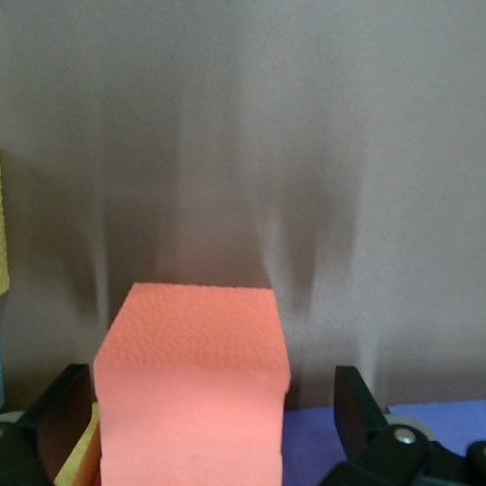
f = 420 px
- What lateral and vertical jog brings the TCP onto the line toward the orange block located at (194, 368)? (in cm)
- 0.3 cm left, 2.7 cm up
